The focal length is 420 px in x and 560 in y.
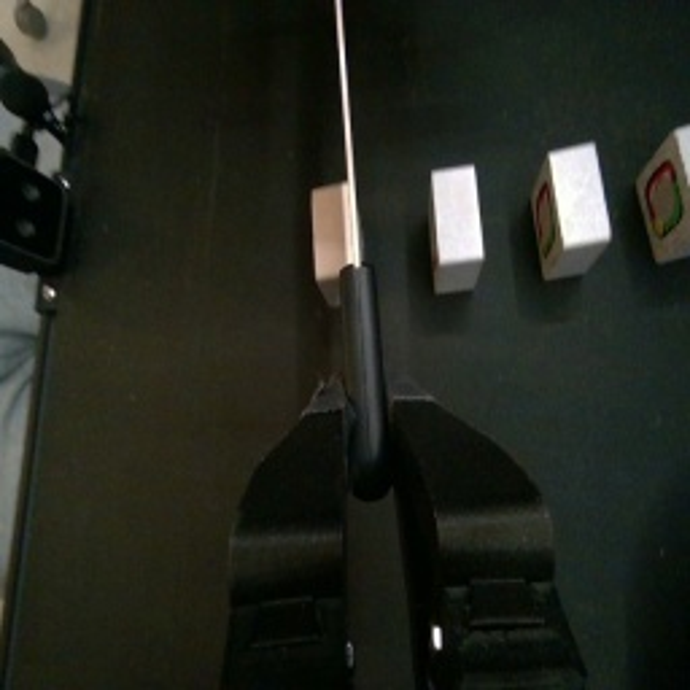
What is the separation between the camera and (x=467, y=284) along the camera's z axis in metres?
0.222

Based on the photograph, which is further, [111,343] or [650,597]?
[111,343]

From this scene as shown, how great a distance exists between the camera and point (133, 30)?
31.1 centimetres

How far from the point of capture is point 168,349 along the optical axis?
0.254 metres

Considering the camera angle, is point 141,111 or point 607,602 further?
point 141,111

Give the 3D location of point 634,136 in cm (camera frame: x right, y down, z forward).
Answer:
(16.1, -8.7, 23.2)

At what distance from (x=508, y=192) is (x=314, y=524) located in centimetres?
20.9

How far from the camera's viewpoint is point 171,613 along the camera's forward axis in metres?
0.226

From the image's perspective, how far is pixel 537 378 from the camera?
0.216 meters

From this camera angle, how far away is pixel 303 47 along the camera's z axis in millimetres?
280

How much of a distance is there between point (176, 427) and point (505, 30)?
26.7cm

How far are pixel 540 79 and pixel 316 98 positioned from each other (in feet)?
0.444

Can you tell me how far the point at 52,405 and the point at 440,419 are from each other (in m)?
0.261

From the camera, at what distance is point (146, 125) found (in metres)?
0.290

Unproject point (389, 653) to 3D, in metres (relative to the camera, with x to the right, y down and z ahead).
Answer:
(0.022, 0.112, 0.205)

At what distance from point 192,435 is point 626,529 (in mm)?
225

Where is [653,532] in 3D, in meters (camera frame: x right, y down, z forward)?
(0.144, 0.065, 0.194)

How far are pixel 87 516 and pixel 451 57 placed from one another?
301 millimetres

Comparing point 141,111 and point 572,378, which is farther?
point 141,111

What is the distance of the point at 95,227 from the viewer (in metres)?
0.281

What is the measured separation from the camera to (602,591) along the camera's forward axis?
0.193 meters
